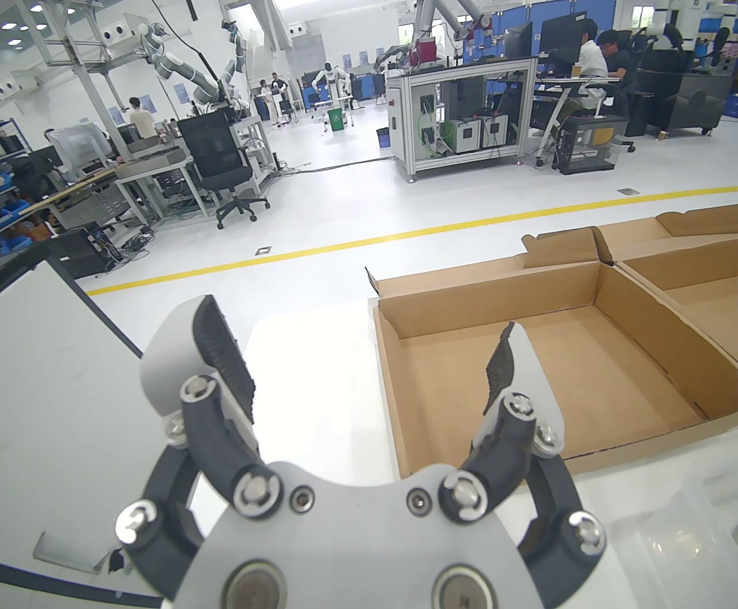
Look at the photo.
nearer of point (317,220) and point (320,34) ... point (317,220)
range to point (118,115) (feet) ... 11.5
point (640,373) → point (124,348) length (feet) ... 2.6
point (396,318) camera distance (feet) ... 1.3
closer one (point (124,348), point (640,373)) ... point (640,373)
depth at point (567,136) (feet) ... 7.8
